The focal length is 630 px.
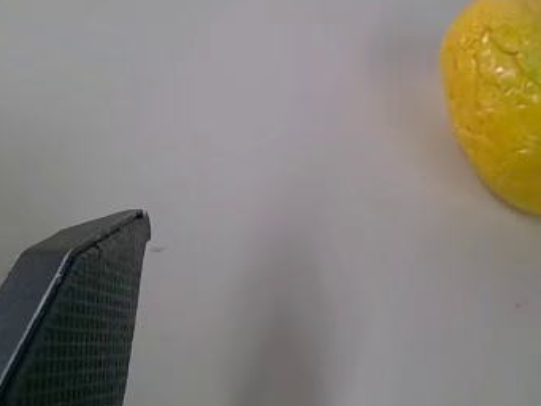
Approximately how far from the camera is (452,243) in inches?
6.61

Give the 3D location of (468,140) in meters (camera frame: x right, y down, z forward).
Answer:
(0.059, -0.019, 0.183)

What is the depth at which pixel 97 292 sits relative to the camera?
79 millimetres

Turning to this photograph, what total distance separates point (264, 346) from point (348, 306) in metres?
0.024

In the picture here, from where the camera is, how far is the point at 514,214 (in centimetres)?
18.0

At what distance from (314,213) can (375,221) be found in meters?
0.017

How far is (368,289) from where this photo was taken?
15.3cm

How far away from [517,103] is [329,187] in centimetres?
5.6

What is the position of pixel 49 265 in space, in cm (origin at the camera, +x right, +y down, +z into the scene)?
(-2.5, 0.7, 7.3)

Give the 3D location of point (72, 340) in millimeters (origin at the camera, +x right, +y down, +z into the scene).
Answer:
(-22, 15, 71)

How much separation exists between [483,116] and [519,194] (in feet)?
0.082

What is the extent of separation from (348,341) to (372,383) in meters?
0.011

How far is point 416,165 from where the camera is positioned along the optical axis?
187 mm

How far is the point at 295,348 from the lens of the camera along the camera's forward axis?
0.459ft

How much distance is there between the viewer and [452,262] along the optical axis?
0.163 meters

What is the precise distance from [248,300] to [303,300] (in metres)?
0.013

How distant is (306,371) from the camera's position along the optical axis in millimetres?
137

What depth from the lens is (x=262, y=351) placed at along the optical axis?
0.138 m
